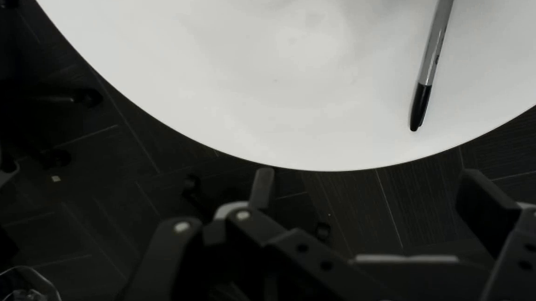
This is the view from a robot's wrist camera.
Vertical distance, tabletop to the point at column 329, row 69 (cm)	0.0
